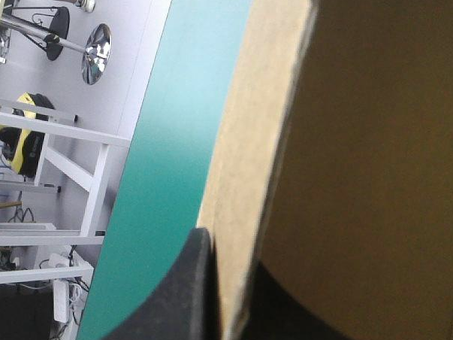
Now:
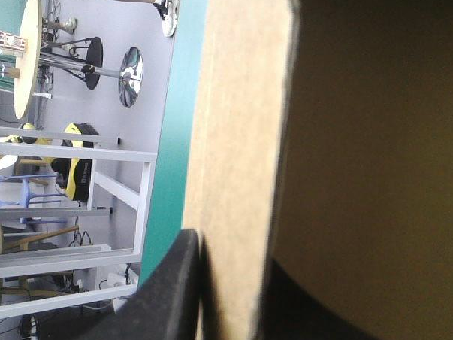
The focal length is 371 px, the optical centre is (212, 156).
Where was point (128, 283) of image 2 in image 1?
[71, 265]
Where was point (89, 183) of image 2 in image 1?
[38, 158]
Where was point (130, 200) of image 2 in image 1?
[82, 181]
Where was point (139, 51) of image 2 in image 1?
[108, 29]
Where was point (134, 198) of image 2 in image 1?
[87, 179]
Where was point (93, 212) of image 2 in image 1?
[39, 189]
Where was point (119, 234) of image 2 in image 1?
[66, 214]
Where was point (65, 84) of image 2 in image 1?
[23, 51]
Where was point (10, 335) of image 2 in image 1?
out of view
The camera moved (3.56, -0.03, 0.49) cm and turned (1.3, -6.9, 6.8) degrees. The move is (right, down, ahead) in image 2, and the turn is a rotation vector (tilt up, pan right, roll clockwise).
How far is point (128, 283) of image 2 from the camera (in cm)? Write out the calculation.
In image 1: (71, 265)
Lens distortion: small
Without the rotation = (71, 265) rotated by (-1.3, 6.9, -6.8) degrees = (133, 283)
Disparity in x = 133 - 128 = 5 px, too small to triangulate
Depth ≈ 266.1 cm
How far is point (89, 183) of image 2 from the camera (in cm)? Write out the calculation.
In image 1: (38, 158)
Lens distortion: small
Without the rotation = (38, 158) rotated by (-1.3, 6.9, -6.8) degrees = (91, 183)
Disparity in x = 91 - 89 = 2 px, too small to triangulate
Depth ≈ 364.6 cm
